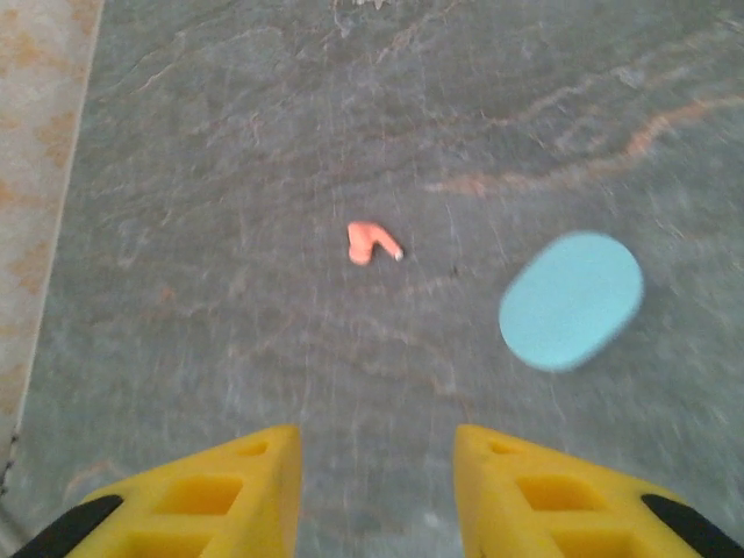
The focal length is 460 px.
Operator: Is a small rightward camera yaw a good way to centre the teal case at (571,300)?
Robot: yes
Operator: Sweeping sideways from the photo's centre, which direction gets you to the teal case at (571,300) before you hit the edge, right or left?
Robot: right
